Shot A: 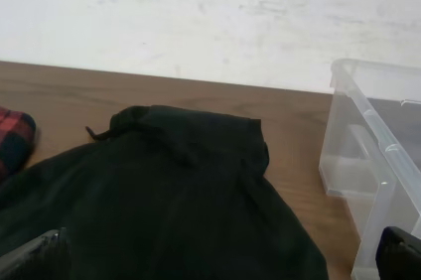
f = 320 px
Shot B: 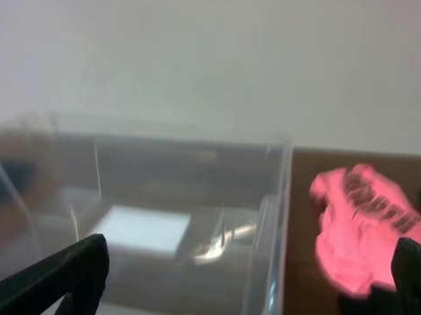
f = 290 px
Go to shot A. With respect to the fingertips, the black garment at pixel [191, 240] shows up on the left side of the frame.
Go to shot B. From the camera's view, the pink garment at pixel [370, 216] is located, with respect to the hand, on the right.
